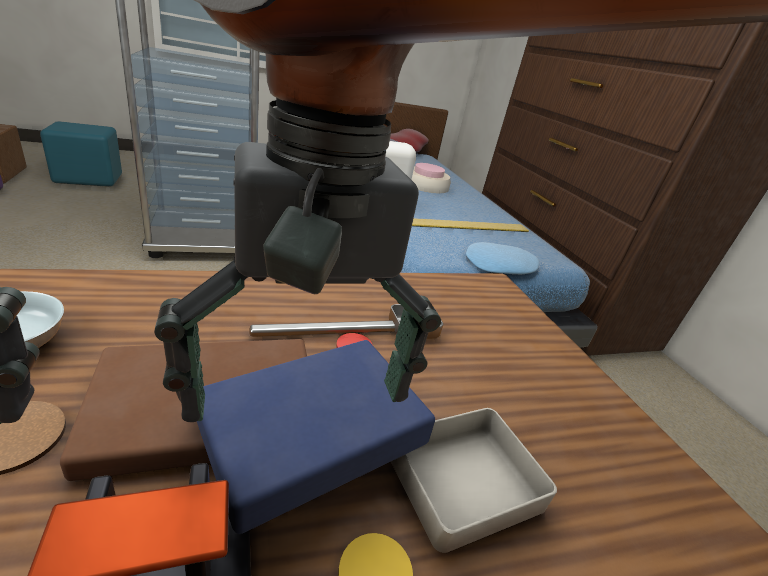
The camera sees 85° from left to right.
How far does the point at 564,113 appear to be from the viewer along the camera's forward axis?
2.174 meters

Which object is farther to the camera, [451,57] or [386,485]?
[451,57]

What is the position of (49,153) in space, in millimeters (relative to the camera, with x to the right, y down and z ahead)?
(-2104, -846, 2641)

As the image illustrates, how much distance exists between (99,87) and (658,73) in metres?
3.775

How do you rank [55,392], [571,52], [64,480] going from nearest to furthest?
[64,480]
[55,392]
[571,52]

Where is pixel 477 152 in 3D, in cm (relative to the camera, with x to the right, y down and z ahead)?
(89.0, -129.0, 399.8)

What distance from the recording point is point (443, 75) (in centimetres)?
398.3

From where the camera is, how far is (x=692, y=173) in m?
1.635

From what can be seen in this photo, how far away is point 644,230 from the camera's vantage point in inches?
69.50

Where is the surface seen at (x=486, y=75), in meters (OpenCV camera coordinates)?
(0.940, -1.949, 3.850)

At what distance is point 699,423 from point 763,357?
1.327 feet

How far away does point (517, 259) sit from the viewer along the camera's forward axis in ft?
5.650

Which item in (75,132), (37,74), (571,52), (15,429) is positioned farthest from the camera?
(37,74)

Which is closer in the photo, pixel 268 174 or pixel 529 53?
pixel 268 174

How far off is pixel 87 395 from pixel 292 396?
0.200 metres

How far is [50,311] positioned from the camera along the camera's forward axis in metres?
0.508

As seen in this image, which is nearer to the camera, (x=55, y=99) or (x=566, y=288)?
(x=566, y=288)

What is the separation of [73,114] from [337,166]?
13.775 ft

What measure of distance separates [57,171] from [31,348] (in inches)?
125.30

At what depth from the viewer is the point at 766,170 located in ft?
5.715

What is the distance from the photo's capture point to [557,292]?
1.785 m

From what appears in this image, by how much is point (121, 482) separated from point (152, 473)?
0.078ft

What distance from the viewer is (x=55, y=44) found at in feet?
10.142
